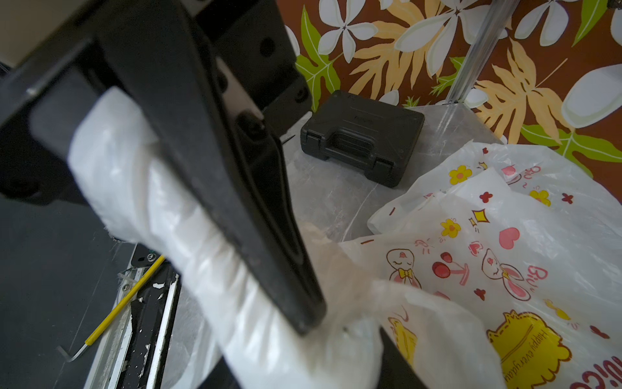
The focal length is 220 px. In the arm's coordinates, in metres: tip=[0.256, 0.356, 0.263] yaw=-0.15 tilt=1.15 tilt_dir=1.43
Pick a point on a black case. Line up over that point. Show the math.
Black case: pixel (361, 131)
Where the gripper would land: (311, 364)
Error right in the picture ≈ 0.105 m
Error up in the picture ≈ 0.368 m
Picture right, in the arm's axes = (cos(yaw), sin(yaw)) = (cos(-0.15), sin(-0.15)) = (0.989, -0.149)
Picture up, in the arm's axes = (-sin(yaw), cos(yaw)) = (0.149, 0.989)
Move = error right × picture right + error up × picture up = 0.105 × (0.989, -0.149) + 0.368 × (0.149, 0.989) = (0.159, 0.348) m
Target = tip + move = (0.256, 0.356) + (0.159, 0.348) = (0.415, 0.704) m
Distance to move = √(0.159² + 0.348²) = 0.383 m
Lined up to begin with (within 0.02 m)? 0.383 ≥ 0.02, so no
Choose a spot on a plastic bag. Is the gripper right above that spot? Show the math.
Plastic bag: pixel (510, 243)
Where the gripper would land: (311, 364)
Error right in the picture ≈ 0.278 m
Error up in the picture ≈ 0.125 m
Picture right, in the arm's axes = (cos(yaw), sin(yaw)) = (cos(-0.15), sin(-0.15)) = (0.989, -0.149)
Picture up, in the arm's axes = (-sin(yaw), cos(yaw)) = (0.149, 0.989)
Move = error right × picture right + error up × picture up = 0.278 × (0.989, -0.149) + 0.125 × (0.149, 0.989) = (0.294, 0.082) m
Target = tip + move = (0.256, 0.356) + (0.294, 0.082) = (0.550, 0.438) m
Distance to move = √(0.294² + 0.082²) = 0.305 m
Lined up (within 0.02 m)? 0.305 ≥ 0.02, so no
